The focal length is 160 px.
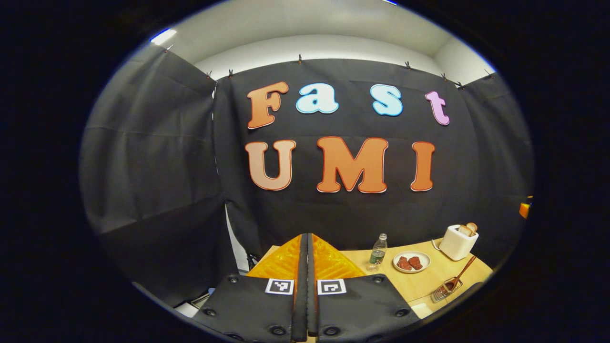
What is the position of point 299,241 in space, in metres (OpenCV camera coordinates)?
(-0.005, 0.074, 0.130)

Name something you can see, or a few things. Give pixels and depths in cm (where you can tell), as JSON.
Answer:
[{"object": "bottle", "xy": [378, 251], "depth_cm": 48.0}, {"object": "spoon", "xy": [455, 281]}]

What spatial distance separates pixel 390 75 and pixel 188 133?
127.5cm

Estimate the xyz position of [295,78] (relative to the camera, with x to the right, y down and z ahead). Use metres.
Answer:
(-0.059, -0.663, 0.781)

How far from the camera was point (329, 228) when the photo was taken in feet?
2.554

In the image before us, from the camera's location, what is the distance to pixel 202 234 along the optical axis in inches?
25.88

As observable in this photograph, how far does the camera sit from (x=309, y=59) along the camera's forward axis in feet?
2.481

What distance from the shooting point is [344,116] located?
0.731 meters

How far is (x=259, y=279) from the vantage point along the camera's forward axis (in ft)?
0.206

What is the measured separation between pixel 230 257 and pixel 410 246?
119.4 centimetres

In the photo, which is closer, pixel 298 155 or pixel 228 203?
pixel 298 155

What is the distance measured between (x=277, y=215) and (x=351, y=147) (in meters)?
0.596

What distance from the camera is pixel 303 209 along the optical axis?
809 mm

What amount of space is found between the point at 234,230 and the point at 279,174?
59.0 cm

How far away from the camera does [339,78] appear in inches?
28.51

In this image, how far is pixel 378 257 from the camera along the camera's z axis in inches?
18.70

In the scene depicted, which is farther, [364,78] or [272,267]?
[364,78]

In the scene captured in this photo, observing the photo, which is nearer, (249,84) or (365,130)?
(365,130)
